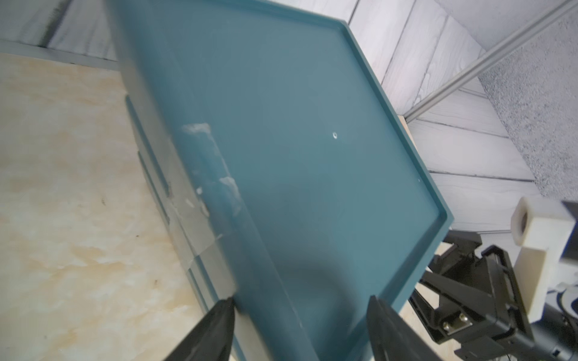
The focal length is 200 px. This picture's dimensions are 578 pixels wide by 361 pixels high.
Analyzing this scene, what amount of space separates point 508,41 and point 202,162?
0.84 meters

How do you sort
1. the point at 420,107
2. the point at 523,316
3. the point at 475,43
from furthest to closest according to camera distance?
the point at 420,107 > the point at 475,43 > the point at 523,316

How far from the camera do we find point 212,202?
72 millimetres

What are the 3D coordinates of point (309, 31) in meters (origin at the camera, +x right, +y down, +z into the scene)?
(0.011, -0.121, 0.163)

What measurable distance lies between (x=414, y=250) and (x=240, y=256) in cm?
13.6

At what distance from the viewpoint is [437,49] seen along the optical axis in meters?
0.51

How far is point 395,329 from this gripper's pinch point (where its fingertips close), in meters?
0.04

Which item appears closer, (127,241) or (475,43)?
(127,241)

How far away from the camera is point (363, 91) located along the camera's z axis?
182 millimetres

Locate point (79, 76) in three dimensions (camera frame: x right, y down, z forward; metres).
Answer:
(-0.286, -0.142, 0.267)

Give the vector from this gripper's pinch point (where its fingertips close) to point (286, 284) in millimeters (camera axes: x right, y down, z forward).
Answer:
(-5, -8, 2)

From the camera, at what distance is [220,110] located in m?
0.10

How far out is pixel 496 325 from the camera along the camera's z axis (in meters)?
0.15

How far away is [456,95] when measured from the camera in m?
0.66

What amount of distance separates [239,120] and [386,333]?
10.6cm

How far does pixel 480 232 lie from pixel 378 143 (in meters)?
0.74

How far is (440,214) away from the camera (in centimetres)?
18.5

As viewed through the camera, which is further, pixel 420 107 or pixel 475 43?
pixel 420 107

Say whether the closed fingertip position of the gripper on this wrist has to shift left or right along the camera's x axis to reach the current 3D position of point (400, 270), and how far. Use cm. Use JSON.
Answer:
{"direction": "right", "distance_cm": 7.0}

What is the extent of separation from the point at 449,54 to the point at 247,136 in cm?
69.0

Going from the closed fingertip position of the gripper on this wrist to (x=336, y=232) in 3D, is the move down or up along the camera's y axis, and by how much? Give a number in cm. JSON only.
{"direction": "up", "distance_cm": 2.8}

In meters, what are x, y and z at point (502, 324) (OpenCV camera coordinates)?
(0.151, 0.091, 0.147)

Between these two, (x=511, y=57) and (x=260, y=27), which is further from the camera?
(x=511, y=57)

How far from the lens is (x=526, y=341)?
0.473ft

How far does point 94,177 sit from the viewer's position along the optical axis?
240mm

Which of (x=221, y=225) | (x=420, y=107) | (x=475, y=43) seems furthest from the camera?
(x=420, y=107)

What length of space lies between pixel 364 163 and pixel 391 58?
471 millimetres
